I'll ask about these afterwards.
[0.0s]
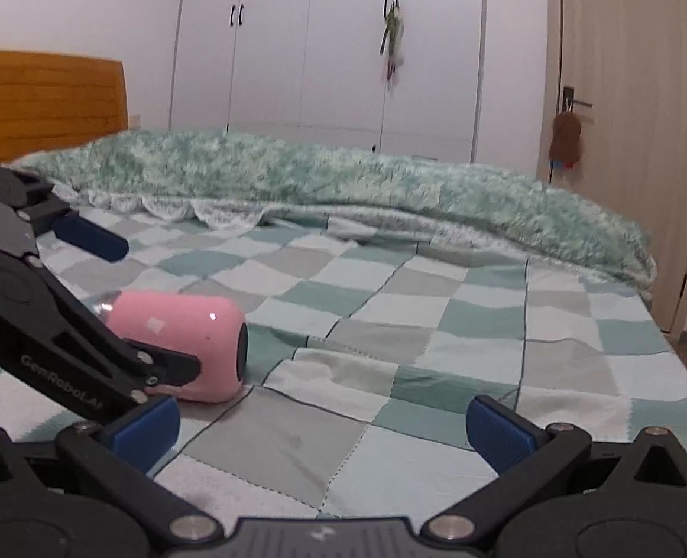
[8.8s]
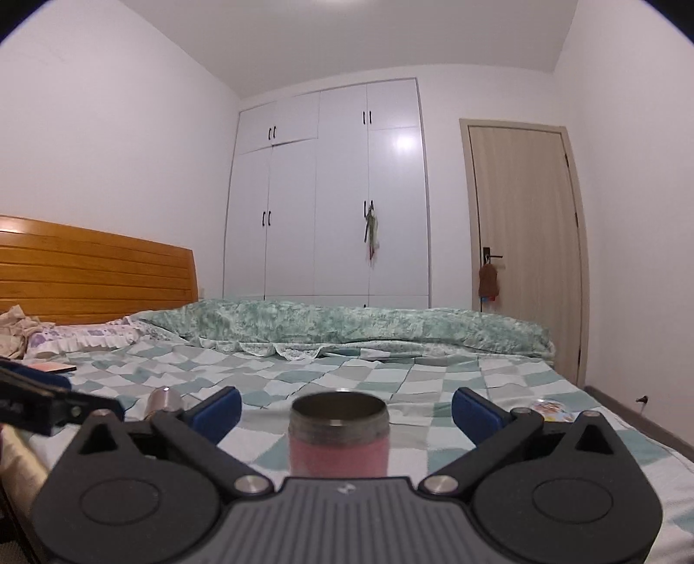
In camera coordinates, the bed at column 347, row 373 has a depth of 0.84m.
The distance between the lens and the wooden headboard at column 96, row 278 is 1.33m.
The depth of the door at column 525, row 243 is 2.00m.
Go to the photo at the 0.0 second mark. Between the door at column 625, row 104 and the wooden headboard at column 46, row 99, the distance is 2.51m.
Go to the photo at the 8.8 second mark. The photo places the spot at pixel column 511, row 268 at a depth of 2.03m.
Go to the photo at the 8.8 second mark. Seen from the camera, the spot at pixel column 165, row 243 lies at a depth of 1.95m.
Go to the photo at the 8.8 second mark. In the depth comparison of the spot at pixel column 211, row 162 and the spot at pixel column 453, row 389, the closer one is the spot at pixel column 453, row 389.
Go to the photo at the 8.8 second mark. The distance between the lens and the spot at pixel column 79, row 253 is 1.22m.
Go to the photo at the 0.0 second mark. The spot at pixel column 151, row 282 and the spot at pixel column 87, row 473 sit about 0.51m from each other.
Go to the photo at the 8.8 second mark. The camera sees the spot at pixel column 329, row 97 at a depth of 2.35m.
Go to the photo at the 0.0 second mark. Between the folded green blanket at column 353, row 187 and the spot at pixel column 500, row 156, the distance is 1.22m.
